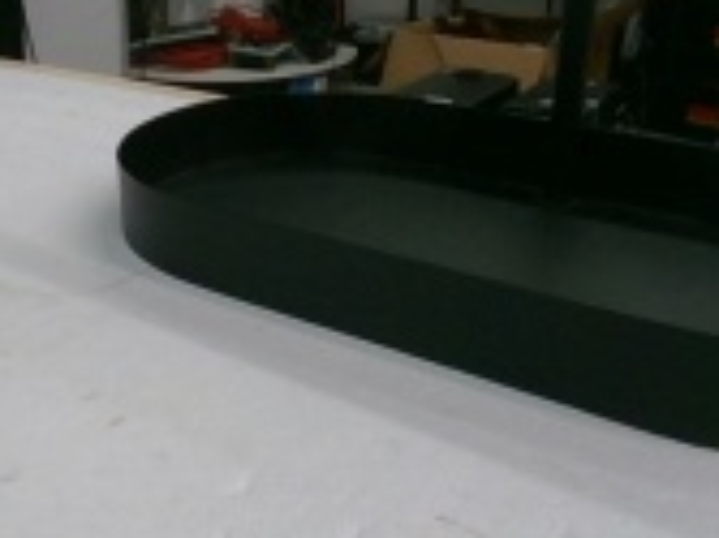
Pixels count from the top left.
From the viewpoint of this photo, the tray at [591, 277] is 0.330 m away.
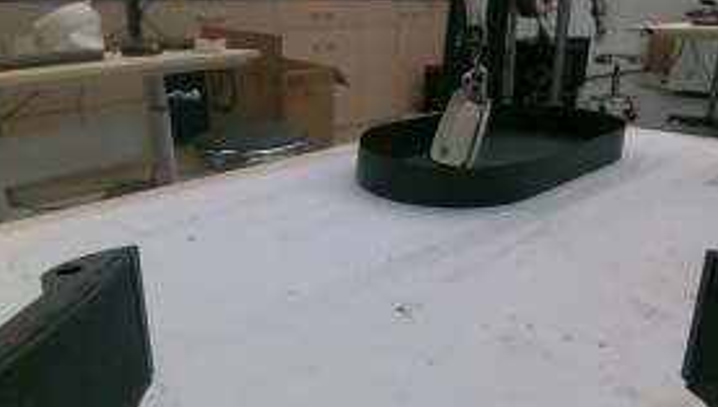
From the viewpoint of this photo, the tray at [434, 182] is 0.398 m away.
